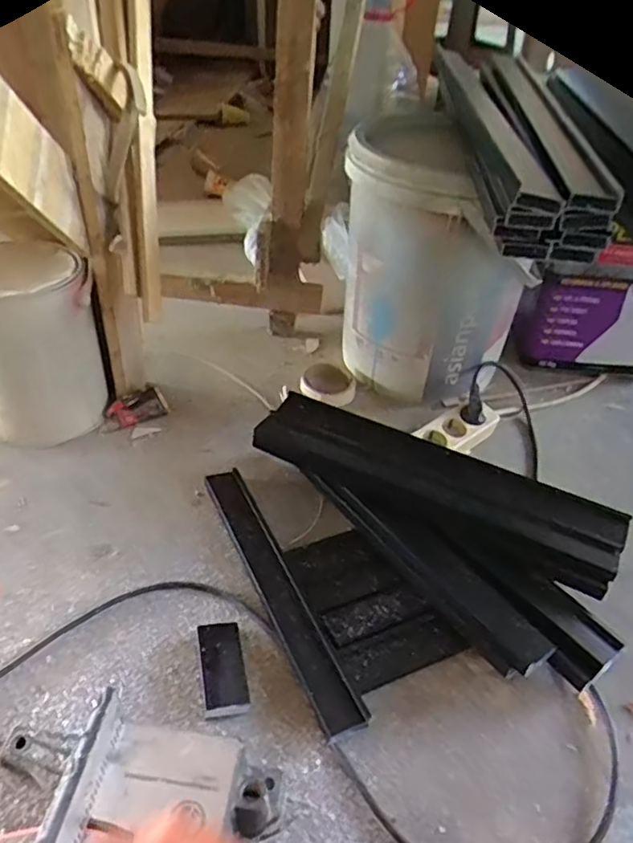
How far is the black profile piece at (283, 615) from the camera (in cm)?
73.9
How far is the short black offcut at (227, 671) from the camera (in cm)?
65.0
